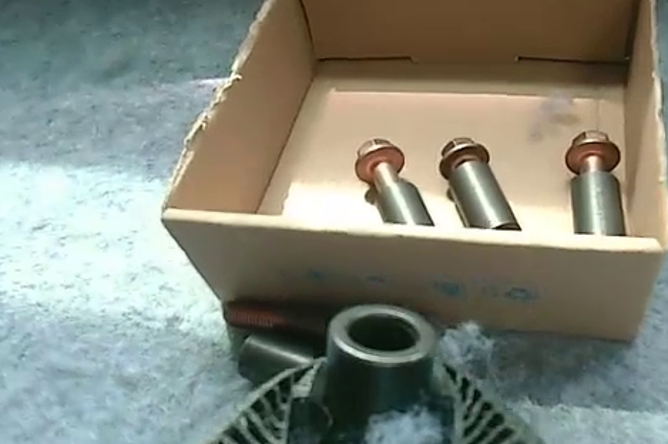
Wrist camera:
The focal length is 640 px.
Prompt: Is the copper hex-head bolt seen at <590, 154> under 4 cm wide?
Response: yep

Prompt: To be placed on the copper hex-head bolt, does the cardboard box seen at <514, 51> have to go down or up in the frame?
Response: down

